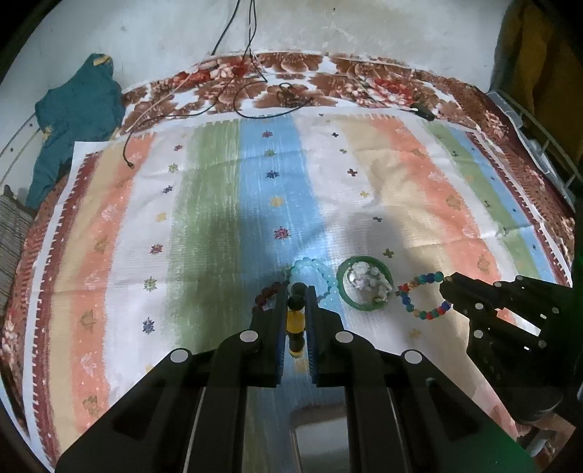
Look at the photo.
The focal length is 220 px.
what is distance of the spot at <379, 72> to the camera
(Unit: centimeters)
The camera is 58.1 centimeters from the spot at <379, 72>.
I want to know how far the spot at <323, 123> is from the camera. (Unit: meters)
Roughly 0.454 meters.
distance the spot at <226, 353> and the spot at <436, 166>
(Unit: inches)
Somewhere around 20.4 inches.
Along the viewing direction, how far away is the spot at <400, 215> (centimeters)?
The camera is 32.3 centimeters from the spot at <400, 215>.
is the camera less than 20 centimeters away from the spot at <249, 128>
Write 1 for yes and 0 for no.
0
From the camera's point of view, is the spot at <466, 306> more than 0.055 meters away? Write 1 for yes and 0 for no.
1
